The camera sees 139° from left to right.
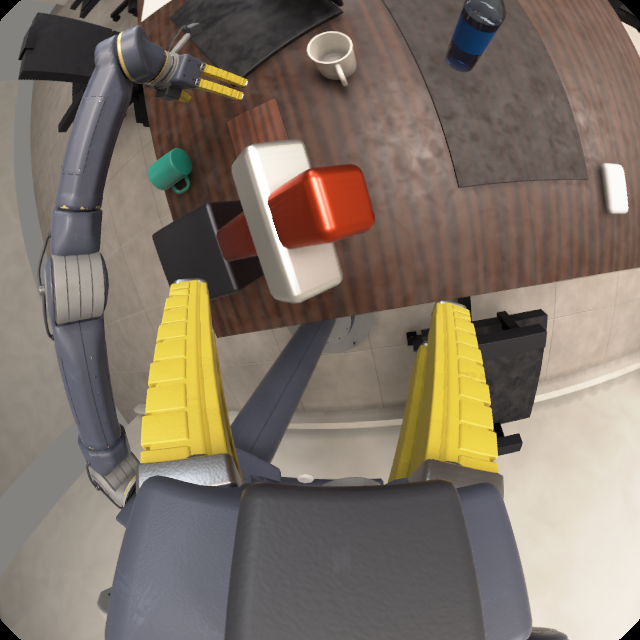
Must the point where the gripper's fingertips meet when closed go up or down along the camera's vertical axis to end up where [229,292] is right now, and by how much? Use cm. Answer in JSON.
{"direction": "up", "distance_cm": 4.6}

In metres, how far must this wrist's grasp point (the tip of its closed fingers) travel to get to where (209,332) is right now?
0.07

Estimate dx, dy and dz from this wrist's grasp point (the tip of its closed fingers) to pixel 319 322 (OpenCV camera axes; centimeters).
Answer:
(-0.3, 1.1, 106.6)

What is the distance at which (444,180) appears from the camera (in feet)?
1.52

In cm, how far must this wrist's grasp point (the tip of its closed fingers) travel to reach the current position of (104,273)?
33.7

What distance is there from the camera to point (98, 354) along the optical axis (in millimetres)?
308

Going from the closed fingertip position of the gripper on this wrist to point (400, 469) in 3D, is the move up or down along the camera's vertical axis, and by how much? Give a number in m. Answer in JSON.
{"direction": "down", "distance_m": 0.056}

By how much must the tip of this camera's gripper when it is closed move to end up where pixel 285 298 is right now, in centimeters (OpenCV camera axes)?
(-2.9, -1.8, 7.3)

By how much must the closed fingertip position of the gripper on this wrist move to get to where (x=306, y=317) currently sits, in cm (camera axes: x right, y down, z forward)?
(-3.5, -0.7, 53.5)

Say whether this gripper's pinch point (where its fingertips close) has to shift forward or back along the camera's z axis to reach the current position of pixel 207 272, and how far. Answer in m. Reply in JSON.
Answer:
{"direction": "forward", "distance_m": 0.269}

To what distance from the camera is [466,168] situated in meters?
0.43

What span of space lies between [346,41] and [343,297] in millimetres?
597

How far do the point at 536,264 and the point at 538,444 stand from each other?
1313 millimetres

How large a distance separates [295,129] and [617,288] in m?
2.08

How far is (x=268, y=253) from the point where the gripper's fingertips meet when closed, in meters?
0.09

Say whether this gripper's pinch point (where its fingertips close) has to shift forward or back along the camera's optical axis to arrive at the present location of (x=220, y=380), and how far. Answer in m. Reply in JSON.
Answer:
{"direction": "back", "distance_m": 0.033}

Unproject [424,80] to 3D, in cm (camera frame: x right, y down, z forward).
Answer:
(22.2, -50.9, 36.5)

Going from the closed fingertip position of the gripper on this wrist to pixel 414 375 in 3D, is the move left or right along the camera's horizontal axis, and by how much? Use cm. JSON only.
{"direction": "right", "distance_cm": 5.0}

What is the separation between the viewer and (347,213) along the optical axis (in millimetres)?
152

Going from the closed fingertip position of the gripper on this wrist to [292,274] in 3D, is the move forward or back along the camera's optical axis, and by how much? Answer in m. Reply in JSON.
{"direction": "forward", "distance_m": 0.059}
